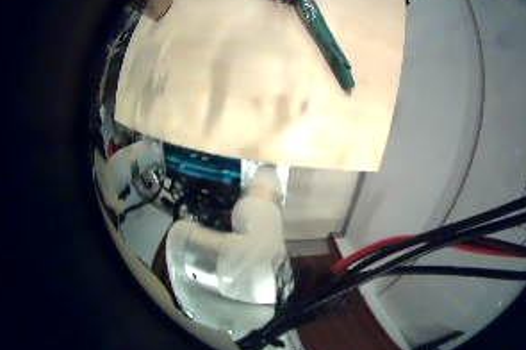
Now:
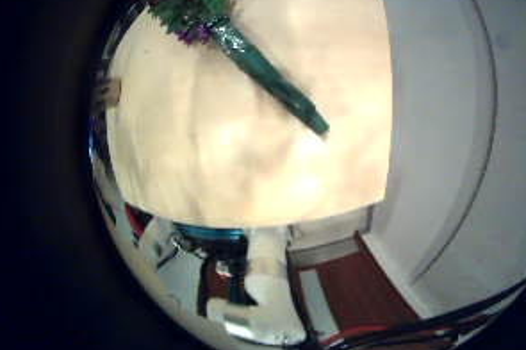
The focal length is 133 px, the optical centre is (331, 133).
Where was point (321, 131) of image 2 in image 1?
[348, 86]
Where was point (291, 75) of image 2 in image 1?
[341, 44]
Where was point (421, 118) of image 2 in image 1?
[417, 126]
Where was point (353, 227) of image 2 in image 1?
[329, 229]
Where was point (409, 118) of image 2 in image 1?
[406, 125]
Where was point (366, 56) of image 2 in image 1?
[387, 53]
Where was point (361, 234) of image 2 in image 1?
[334, 238]
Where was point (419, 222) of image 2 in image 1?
[400, 225]
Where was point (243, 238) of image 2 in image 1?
[236, 180]
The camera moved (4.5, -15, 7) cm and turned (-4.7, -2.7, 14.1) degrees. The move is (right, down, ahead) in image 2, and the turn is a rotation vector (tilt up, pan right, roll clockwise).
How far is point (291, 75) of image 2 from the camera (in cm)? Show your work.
Match in image 1: (341, 44)
Lens distortion: too large to triangulate
Estimated depth ≈ 22.9 cm
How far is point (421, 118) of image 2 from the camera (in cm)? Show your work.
Match in image 1: (417, 126)
Lens distortion: too large to triangulate
Estimated depth ≈ 60.0 cm
